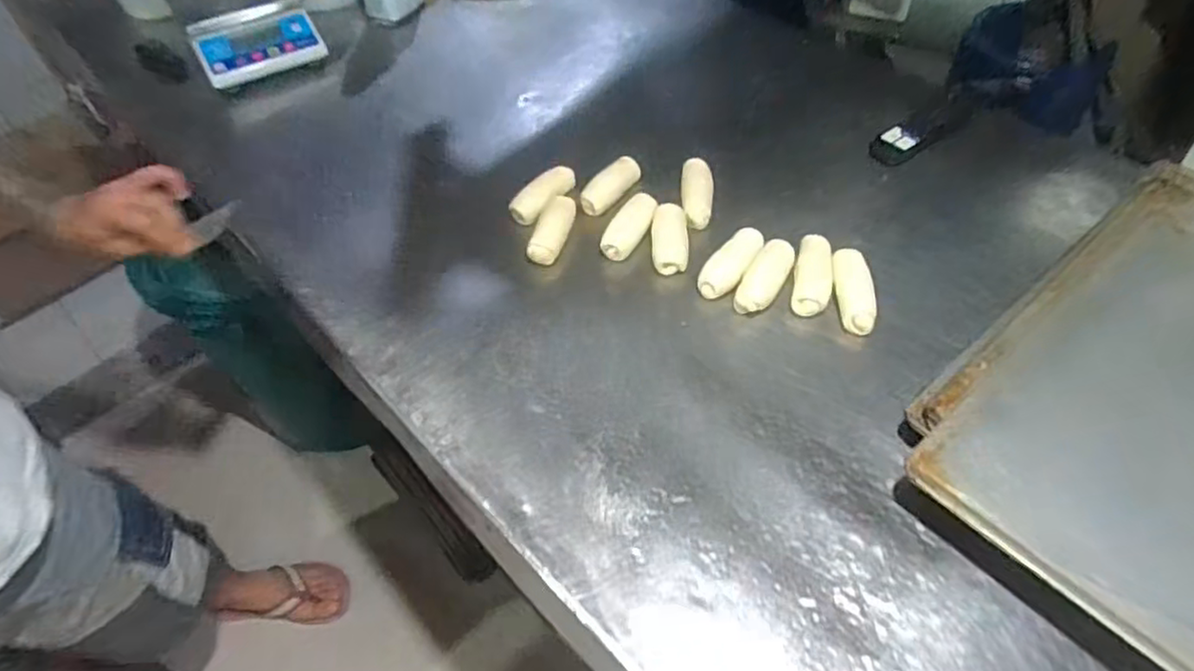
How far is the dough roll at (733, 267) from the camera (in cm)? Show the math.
Endpoints: (752, 227), (705, 299)
True size ≈ 9.3 cm
Size in pixels = √((752 - 705)² + (299 - 227)²) = 86 px
Focal length ≈ 690 px
Distance from the camera = focal length · true size / size in pixels = 690 · 9.3 / 86 = 74.6 cm
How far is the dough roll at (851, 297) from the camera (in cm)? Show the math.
Endpoints: (849, 248), (860, 336)
True size ≈ 9.3 cm
Size in pixels = √((860 - 849)² + (336 - 248)²) = 89 px
Distance from the camera = focal length · true size / size in pixels = 690 · 9.3 / 89 = 72.1 cm
